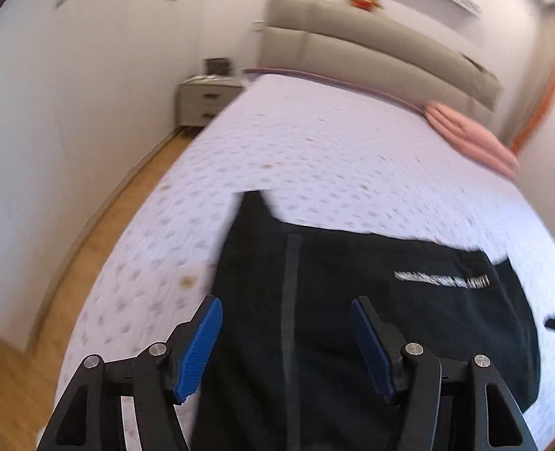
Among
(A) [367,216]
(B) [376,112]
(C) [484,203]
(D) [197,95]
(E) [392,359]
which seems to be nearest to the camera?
(E) [392,359]

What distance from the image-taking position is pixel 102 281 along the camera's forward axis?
30.3 cm

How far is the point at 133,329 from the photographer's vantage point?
0.851 feet

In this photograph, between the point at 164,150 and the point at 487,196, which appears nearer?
the point at 487,196

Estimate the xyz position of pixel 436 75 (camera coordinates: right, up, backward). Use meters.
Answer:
(1.133, 1.115, -1.261)

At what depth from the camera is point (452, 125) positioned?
1.08 metres

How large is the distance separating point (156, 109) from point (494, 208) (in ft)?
6.42

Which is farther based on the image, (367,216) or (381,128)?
(381,128)

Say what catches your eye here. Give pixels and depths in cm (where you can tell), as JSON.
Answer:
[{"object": "beige headboard", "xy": [373, 51], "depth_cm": 126.1}, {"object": "black garment", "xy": [330, 295]}, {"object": "white patterned bed", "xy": [334, 150], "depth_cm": 72.3}, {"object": "nightstand", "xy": [204, 97], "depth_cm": 150.9}, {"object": "pink folded blanket", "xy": [473, 138], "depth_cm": 102.8}]

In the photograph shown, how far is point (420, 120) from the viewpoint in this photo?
130.3cm

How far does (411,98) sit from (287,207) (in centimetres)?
156.2

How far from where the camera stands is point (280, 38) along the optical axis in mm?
1296

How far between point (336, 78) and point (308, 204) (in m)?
1.35

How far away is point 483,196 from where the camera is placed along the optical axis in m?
0.77

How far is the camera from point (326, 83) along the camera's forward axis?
142.7 centimetres

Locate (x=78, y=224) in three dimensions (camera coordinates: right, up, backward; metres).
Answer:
(-0.988, 0.018, -0.922)

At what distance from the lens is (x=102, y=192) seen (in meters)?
1.08

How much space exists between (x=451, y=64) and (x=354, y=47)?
770 millimetres
